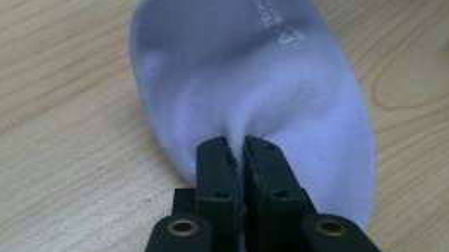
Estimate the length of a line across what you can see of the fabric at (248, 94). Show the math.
True size: about 6.2 cm
Opposite edges: (156, 132), (346, 56)
Size in pixels = sqrt((346 - 156)^2 + (132 - 56)^2) = 205 px
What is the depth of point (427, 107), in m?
0.130
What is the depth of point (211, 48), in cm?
10.7
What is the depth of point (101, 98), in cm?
12.1
